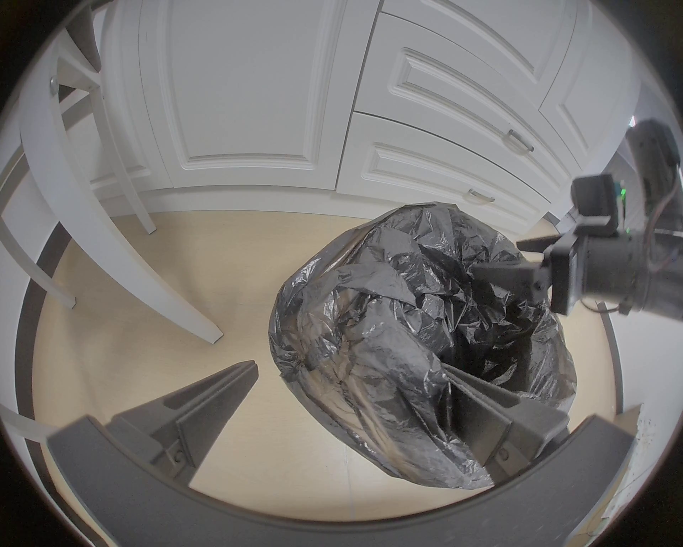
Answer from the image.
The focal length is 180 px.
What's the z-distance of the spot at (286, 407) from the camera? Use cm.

Roughly 24.3 cm.

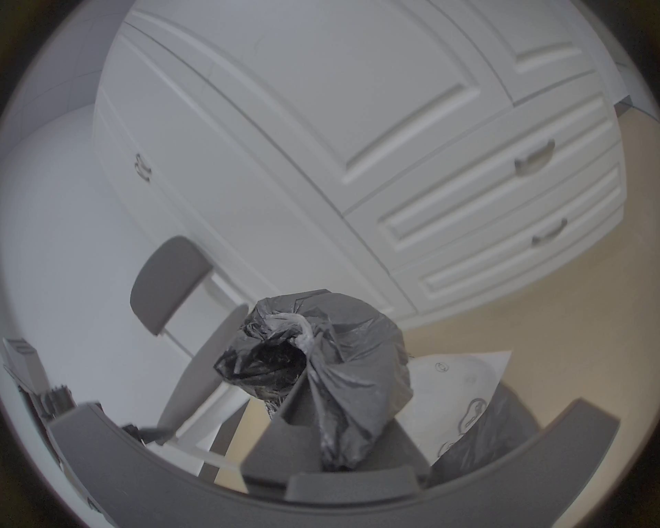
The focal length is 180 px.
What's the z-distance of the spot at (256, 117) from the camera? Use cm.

Roughly 27.1 cm.

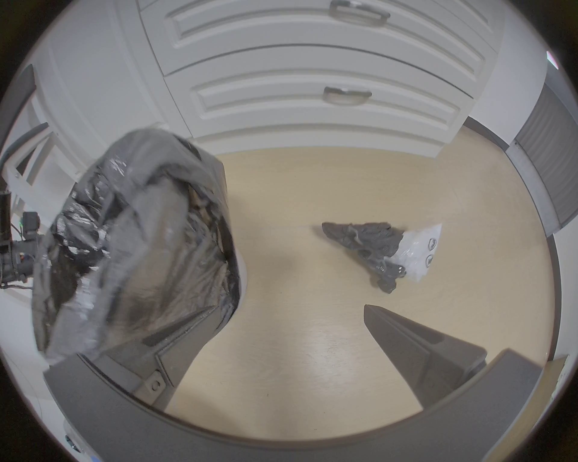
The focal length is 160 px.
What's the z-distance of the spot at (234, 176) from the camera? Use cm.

Roughly 38.9 cm.

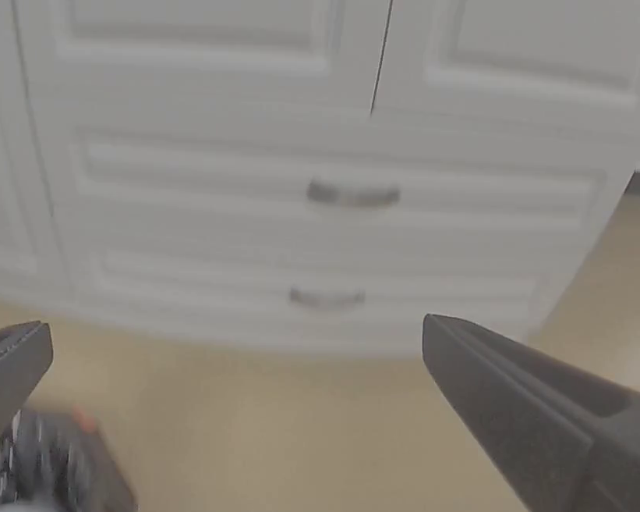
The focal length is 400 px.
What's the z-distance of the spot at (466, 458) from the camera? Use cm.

Roughly 64.4 cm.

